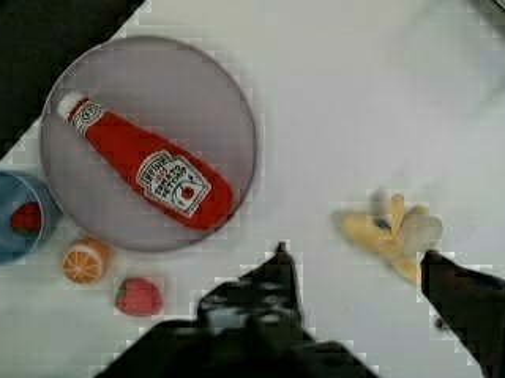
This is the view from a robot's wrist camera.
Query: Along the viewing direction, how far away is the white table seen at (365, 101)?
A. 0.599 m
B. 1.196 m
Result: A
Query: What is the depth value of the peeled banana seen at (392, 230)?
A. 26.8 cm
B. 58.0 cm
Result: B
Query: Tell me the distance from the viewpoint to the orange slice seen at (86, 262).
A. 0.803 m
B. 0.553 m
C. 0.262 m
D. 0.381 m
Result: B
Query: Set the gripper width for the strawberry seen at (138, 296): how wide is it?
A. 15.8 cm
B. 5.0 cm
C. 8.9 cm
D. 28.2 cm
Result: B
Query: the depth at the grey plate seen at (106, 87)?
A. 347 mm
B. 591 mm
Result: B
